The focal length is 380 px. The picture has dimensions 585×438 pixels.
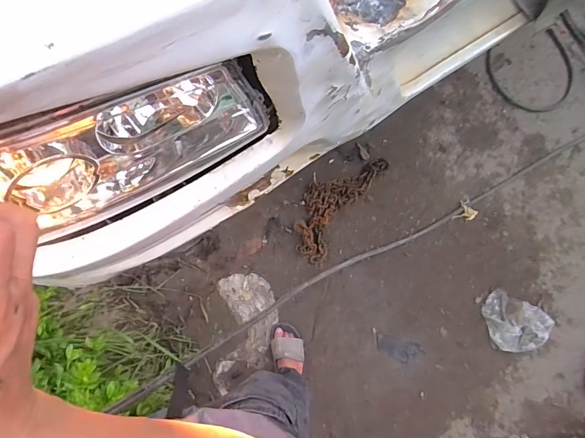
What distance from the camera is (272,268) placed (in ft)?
4.780

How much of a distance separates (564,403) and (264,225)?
1.304 m

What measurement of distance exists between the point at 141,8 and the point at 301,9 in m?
0.124

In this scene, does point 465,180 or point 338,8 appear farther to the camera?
point 465,180

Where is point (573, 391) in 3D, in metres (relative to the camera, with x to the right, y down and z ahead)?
(1.026, 0.632, 1.404)

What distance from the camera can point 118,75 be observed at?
0.262 metres

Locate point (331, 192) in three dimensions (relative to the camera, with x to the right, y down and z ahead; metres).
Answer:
(0.148, -0.100, 1.465)

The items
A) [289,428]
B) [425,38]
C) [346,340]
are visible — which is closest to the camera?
[289,428]

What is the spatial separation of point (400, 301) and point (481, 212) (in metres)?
0.473

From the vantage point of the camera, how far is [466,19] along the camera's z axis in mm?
783

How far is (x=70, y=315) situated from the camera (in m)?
1.295

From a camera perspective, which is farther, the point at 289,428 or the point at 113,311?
the point at 113,311

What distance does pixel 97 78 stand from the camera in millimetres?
255

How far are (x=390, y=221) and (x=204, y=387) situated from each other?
0.924 metres

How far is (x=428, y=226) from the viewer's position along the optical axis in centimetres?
146.3

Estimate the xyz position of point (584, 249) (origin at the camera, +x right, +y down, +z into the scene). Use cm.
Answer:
(108.3, 11.2, 142.7)

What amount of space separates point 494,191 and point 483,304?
434 mm

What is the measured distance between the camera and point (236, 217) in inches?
57.71

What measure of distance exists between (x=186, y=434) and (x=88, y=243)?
0.297 metres

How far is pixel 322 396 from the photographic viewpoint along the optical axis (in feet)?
4.387

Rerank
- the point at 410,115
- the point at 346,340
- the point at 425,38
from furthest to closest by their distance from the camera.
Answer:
the point at 410,115 → the point at 346,340 → the point at 425,38

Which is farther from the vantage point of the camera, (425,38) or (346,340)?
(346,340)

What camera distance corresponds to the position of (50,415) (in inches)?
9.03
